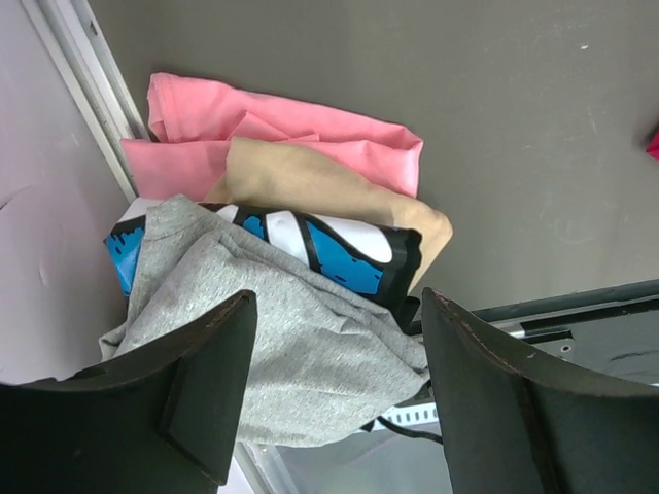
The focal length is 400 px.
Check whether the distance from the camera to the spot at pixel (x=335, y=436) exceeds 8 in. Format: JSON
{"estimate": true}
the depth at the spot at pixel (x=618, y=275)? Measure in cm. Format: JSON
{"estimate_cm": 38.3}
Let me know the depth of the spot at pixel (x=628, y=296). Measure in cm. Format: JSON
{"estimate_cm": 40.1}
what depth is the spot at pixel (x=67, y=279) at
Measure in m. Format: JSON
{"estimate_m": 0.296}
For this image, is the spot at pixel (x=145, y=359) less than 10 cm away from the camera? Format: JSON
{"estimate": true}
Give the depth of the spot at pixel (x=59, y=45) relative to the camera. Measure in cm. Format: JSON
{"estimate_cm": 30.3}
